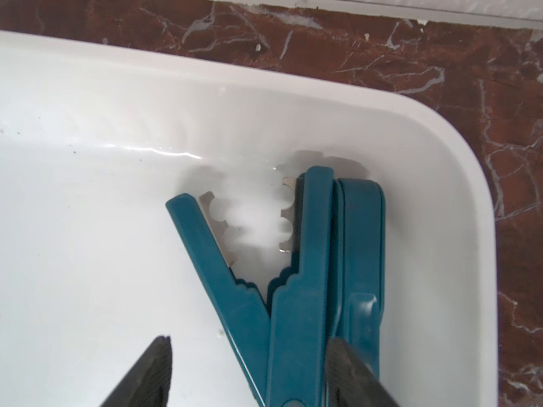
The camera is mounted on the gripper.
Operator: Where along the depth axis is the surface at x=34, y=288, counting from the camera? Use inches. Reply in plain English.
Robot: 6.0 inches or so.
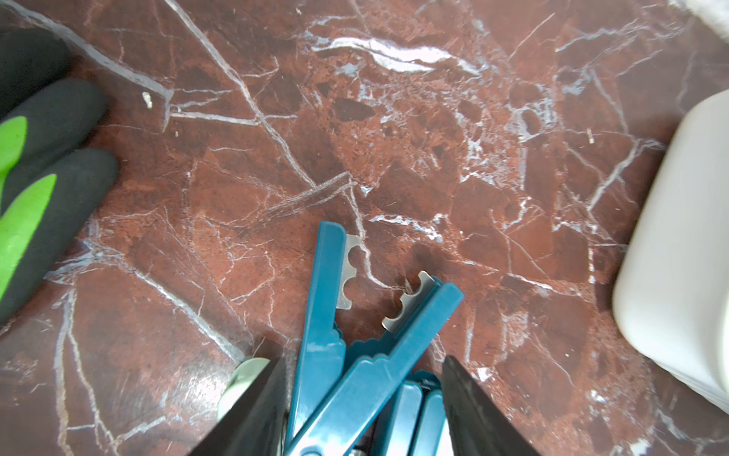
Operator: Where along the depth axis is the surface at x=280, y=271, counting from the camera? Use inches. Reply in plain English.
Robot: 6.4 inches or so.
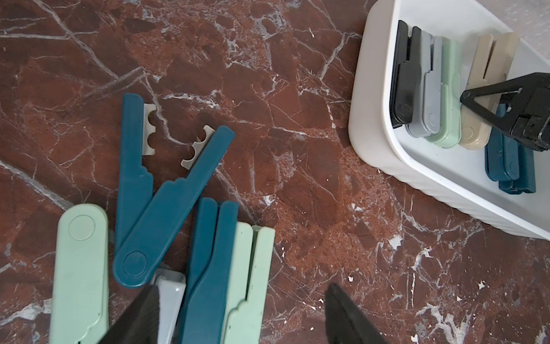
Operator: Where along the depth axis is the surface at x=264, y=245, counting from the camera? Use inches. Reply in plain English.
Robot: 9.7 inches or so.
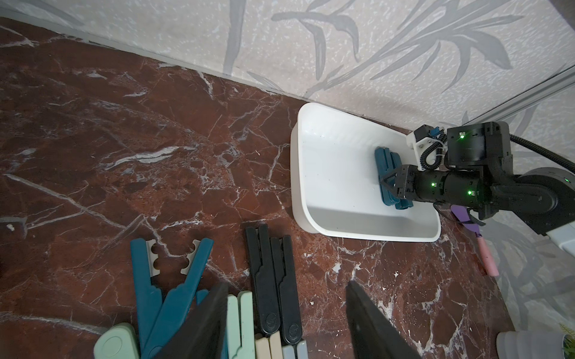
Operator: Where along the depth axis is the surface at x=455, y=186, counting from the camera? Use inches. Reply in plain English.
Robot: 13.3 inches or so.
